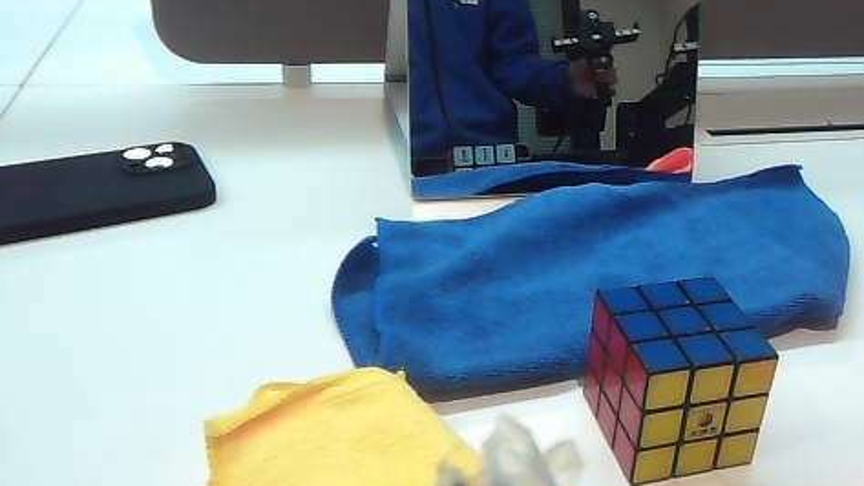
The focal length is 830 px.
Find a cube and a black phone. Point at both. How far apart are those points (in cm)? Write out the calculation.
Cube: at (680, 369), depth ≈ 31.3 cm
Black phone: at (72, 194), depth ≈ 48.3 cm
Gap in the image plane ≈ 33.4 cm
Depth gap = 48.3 − 31.3 = 17.0 cm
Distance = √(gap in the image plane² + depth gap²) = √(33.4² + 17.0²) = 37.5 cm
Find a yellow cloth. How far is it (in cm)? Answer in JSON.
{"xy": [324, 464], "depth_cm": 29.8}
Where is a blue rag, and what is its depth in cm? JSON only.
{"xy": [477, 304], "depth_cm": 41.7}
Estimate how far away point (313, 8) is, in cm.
65.5
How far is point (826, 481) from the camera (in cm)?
34.7
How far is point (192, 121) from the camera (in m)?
0.612
